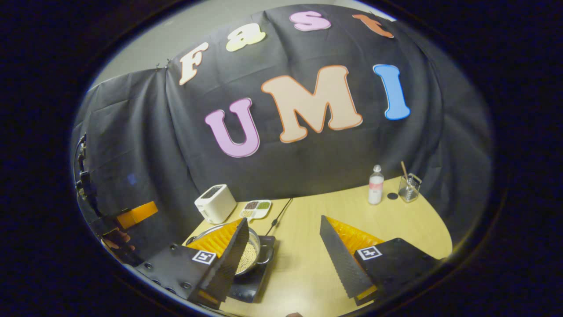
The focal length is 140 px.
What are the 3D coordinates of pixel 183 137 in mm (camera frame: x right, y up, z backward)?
(-604, 171, -700)

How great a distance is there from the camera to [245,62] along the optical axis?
1.637 feet

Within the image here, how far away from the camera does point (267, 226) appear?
1.865ft

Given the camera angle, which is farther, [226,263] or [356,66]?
[356,66]

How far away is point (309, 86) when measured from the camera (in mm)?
500

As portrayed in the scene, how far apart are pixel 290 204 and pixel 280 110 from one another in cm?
52.0

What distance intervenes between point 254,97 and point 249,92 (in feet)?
0.14

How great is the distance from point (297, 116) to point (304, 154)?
0.20 meters

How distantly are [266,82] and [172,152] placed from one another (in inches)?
30.02

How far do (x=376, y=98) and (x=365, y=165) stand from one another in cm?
36.2

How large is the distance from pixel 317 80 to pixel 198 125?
2.161 ft

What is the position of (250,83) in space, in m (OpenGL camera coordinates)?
(-0.146, 0.408, -0.542)

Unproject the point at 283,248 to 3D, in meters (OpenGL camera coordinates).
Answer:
(0.004, -0.357, -0.430)

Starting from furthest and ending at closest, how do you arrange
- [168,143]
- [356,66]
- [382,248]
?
[168,143]
[356,66]
[382,248]

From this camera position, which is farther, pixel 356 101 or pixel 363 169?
pixel 363 169

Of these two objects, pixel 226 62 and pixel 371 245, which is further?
pixel 226 62

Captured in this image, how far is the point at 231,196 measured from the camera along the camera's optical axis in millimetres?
757

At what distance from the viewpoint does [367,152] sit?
0.57m

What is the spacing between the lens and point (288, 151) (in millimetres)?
643

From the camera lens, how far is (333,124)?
54.8 centimetres

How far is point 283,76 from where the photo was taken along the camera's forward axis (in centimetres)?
49.9

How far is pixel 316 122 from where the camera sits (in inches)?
22.06

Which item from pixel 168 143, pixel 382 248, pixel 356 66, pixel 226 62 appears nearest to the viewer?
pixel 382 248
